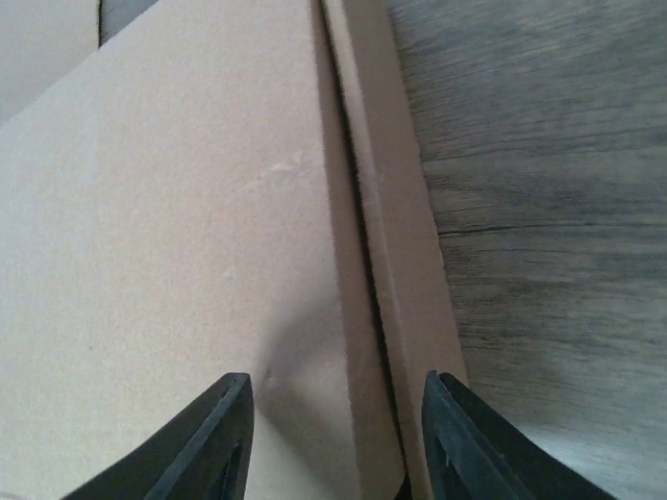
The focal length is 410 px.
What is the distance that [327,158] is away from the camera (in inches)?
3.96

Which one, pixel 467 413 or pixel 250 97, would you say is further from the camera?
pixel 250 97

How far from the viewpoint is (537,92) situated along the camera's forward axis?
0.481ft

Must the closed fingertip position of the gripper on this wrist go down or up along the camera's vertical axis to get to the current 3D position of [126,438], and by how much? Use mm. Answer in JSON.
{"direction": "down", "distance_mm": 23}

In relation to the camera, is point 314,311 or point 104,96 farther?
point 104,96

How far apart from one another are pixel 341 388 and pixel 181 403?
0.170 feet

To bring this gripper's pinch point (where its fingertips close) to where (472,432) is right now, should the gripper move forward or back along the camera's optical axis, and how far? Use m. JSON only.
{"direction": "back", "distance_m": 0.031}

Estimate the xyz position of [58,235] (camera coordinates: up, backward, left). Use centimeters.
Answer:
(0.6, -16.4, 11.1)

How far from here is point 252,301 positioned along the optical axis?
0.104 metres

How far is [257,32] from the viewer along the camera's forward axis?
11.7 centimetres

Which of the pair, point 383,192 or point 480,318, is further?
point 480,318

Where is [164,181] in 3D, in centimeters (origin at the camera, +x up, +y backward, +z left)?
(2.2, -13.0, 5.4)

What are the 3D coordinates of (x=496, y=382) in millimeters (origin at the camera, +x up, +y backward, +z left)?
(-50, -151, -62)

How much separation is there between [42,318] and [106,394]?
58 millimetres

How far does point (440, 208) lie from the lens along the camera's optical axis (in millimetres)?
163

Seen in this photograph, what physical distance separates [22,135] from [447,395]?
0.225 meters

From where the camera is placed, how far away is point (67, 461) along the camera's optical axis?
0.141 meters

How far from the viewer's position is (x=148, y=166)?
136mm

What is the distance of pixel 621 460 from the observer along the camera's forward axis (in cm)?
13.1

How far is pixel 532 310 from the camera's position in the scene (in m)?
0.146

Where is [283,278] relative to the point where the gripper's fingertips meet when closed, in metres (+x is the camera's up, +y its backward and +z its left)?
(0.027, -0.005, 0.013)

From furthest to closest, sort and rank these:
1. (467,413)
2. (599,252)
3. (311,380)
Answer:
(599,252), (311,380), (467,413)

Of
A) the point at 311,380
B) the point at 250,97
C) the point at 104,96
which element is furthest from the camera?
the point at 104,96

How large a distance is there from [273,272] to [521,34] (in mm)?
130

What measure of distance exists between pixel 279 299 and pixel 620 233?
0.114 metres

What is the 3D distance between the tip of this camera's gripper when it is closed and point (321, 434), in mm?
9

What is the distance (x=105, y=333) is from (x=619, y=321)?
17.3 centimetres
